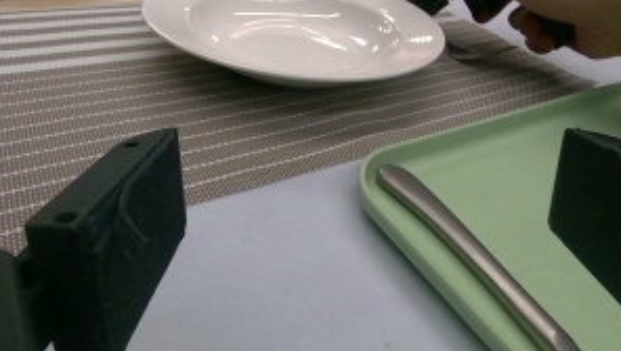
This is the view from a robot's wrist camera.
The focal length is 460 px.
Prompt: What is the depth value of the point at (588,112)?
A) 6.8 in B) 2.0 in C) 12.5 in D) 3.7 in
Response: C

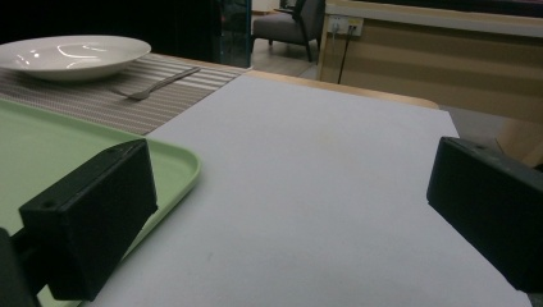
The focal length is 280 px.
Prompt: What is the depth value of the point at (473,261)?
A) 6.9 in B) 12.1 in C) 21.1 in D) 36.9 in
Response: A

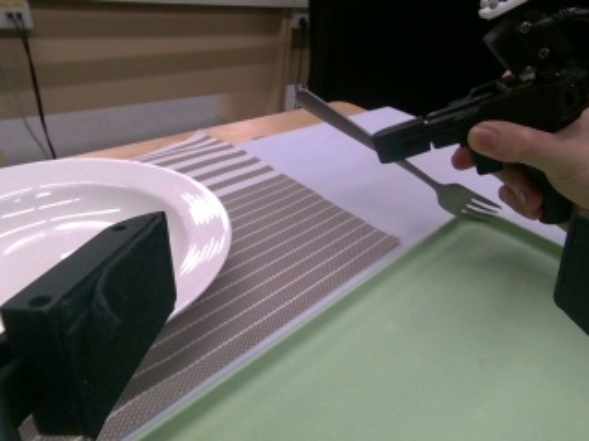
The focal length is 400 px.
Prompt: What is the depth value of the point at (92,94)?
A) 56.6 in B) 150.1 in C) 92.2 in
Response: A

